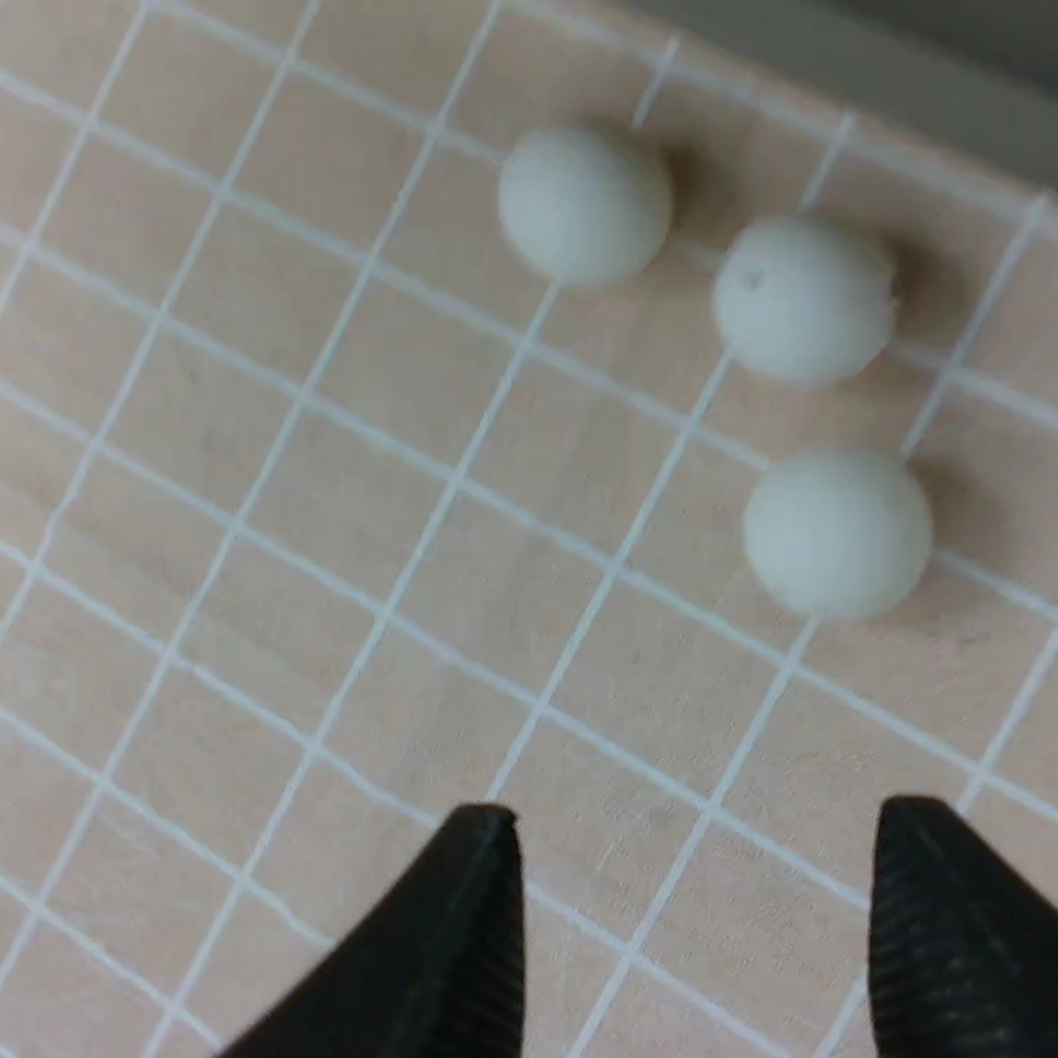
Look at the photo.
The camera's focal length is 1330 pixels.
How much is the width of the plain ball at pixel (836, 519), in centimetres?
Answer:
Somewhere near 3.9 centimetres.
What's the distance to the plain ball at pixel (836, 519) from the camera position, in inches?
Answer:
Around 10.6 inches.
